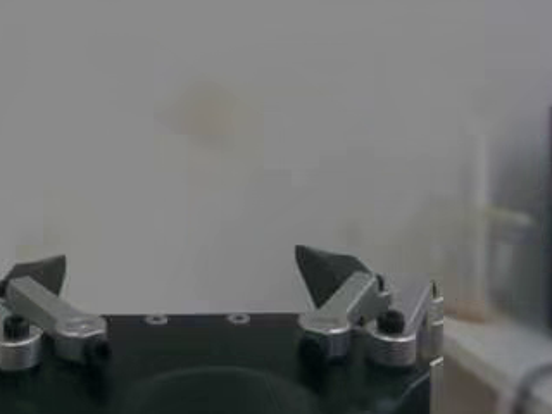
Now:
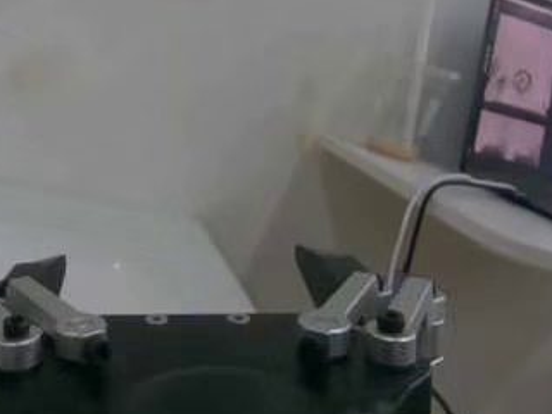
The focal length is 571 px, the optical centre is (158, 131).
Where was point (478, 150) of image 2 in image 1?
out of view
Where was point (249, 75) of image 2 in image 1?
[286, 230]
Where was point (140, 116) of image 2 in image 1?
[167, 287]
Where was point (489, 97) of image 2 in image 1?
out of view
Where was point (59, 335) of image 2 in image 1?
on the gripper
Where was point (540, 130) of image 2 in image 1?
out of view
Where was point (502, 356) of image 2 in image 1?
out of view
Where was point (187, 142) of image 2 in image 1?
[222, 311]
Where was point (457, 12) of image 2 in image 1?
[513, 140]
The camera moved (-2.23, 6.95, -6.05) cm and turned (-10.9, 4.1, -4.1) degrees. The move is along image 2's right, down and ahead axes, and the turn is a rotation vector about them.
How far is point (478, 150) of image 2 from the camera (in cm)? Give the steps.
Same point in image 1: out of view, so can't triangulate
Estimated depth ≈ 72.6 cm
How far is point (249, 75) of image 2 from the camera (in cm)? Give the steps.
Same point in image 1: (286, 230)
Lens distortion: small
Without the rotation = (286, 230) rotated by (10.9, -4.1, 4.1) degrees = (239, 127)
Disparity in y = 127 - 75 = 52 px
Pixels from centre = 127 - 131 = -4 px
Depth = (focal length · move down - pixels from centre · move ahead) / disparity = (571 · 6.95 - (-4) · (-6.05)) / 52 = (3968.45 - 24.2) / 52 = 3944.25 / 52 = 75.9 cm
